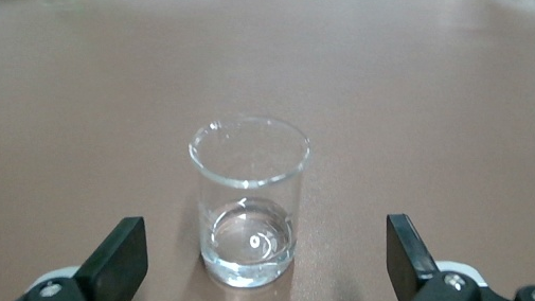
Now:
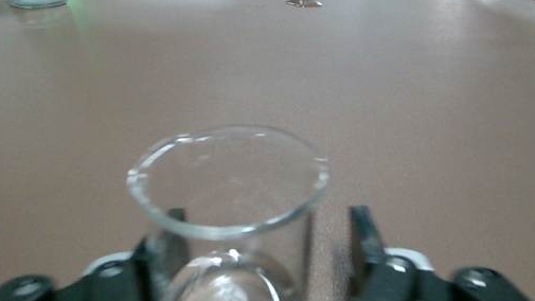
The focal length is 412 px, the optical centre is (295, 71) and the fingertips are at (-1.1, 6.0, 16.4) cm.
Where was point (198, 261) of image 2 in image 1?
[228, 202]
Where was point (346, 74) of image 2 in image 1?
[340, 61]
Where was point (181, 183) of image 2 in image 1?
[215, 153]
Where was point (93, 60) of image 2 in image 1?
[121, 44]
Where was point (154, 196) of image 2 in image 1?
[201, 160]
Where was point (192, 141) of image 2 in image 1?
[222, 127]
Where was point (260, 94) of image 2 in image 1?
[265, 78]
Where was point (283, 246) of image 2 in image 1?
[285, 197]
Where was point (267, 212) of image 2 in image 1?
[272, 172]
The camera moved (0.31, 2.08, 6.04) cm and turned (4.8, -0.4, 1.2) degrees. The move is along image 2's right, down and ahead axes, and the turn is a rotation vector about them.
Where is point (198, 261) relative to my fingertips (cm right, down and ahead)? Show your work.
In image 1: (228, 202)
Lens distortion: small
With the camera's turn undone = (228, 202) rotated by (-4.8, 0.4, -1.2) degrees = (232, 242)
Parallax in x = 232 - 198 = 34 px
Pixels from centre = 232 - 295 = -63 px
Depth = (focal length * move right - pixels from centre * move ahead) / parallax = (412 * 0.31 - (-63) * 6.04) / 34 = (127.72 - (-380.52)) / 34 = 508.24 / 34 = 14.9 cm
Right of the camera = (x - centre x) * depth / focal length = (198 - 295) * 14.9 / 412 = -3.5 cm
Down from the camera = (y - centre y) * depth / focal length = (261 - 71) * 14.9 / 412 = 6.9 cm
From the fingertips = (right, down, depth) - fingertips = (-3.5, 6.9, 14.9) - (-1.1, 6.0, 16.4) = (-2.4, 0.9, -1.5) cm
Between the fingers? maybe
